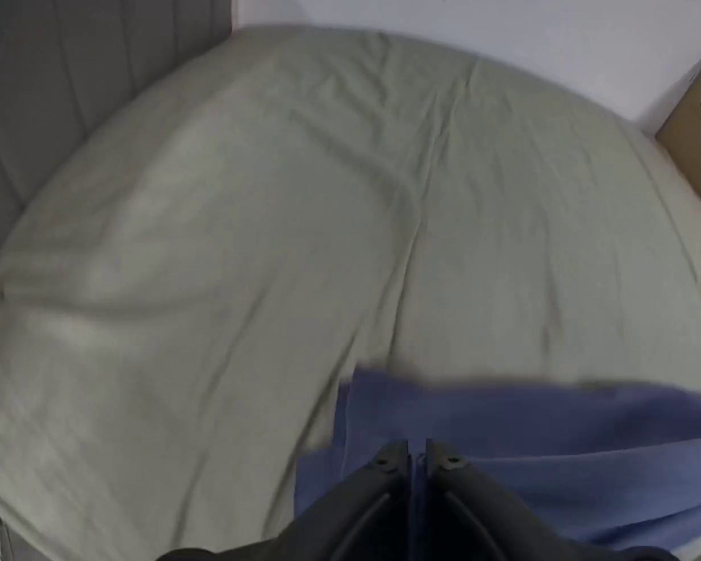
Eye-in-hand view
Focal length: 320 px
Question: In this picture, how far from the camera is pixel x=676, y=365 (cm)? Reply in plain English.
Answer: Pixel x=676, y=365 is at a depth of 23.1 centimeters.

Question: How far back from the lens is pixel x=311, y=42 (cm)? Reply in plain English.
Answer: The image puts pixel x=311, y=42 at a depth of 64.2 centimeters.

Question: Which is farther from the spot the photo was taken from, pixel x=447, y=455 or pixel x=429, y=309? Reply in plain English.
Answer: Of pixel x=447, y=455 and pixel x=429, y=309, the one farther from the camera is pixel x=429, y=309.

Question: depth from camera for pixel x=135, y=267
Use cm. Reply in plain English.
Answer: In this image, the depth of pixel x=135, y=267 is roughly 25.8 centimeters.

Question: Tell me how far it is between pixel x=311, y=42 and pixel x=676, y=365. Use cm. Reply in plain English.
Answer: Measured point to point, pixel x=311, y=42 and pixel x=676, y=365 are 91.6 centimeters apart.

